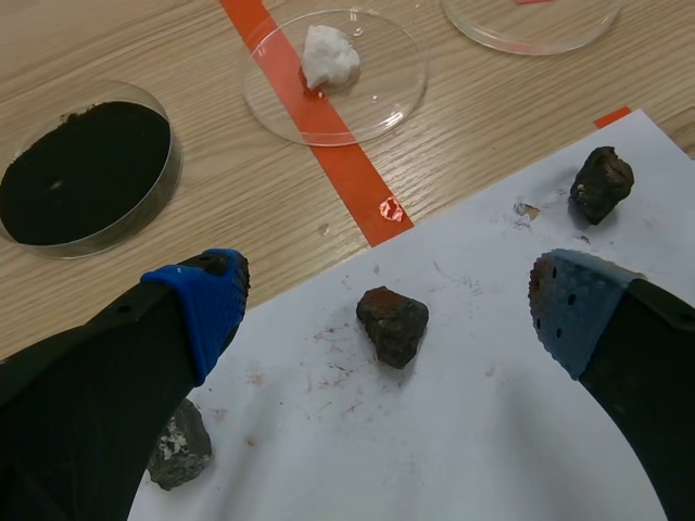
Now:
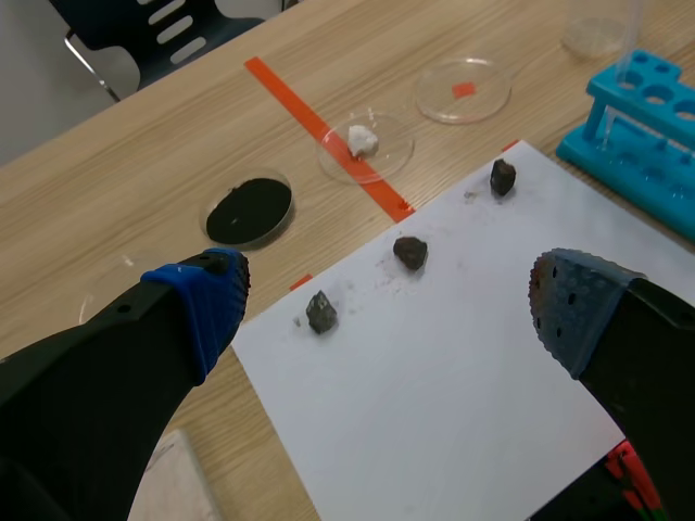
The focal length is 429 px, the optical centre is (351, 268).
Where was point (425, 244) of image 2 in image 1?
[423, 311]
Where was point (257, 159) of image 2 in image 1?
[131, 63]
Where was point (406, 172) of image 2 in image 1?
[405, 137]
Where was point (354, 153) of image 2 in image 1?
[311, 82]
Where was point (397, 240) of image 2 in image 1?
[368, 294]
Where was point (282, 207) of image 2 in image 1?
[153, 173]
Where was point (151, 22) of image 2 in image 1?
out of view
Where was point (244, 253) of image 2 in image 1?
[61, 259]
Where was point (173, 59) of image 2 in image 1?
out of view
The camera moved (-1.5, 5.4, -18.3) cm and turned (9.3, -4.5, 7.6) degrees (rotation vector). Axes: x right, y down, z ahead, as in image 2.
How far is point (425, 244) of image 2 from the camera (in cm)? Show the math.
Same point in image 1: (423, 311)
Lens distortion: small
With the camera's turn undone = (423, 311) rotated by (-9.3, 4.5, -7.6) degrees = (471, 372)
Disparity in y = 372 - 244 = 128 px
Pixels from centre = 372 - 268 = 104 px
Depth = (focal length × move down - pixels from centre × move ahead) / disparity = (429 × 5.4 - 104 × (-18.3)) / 128 = (2316.6 - (-1903.2)) / 128 = 4219.8 / 128 = 33.0 cm
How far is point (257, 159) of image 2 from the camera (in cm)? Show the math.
Same point in image 1: (131, 63)
Lens distortion: small
With the camera's turn undone = (131, 63) rotated by (-9.3, 4.5, -7.6) degrees = (164, 174)
Disparity in x = 164 - 257 = -93 px
Pixels from centre = 164 - 351 = -187 px
Depth = (focal length × move right - pixels from centre × move ahead) / disparity = (429 × (-1.5) - (-187) × (-18.3)) / (-93) = (-643.5 - 3422.1) / (-93) = -4065.6 / (-93) = 43.7 cm
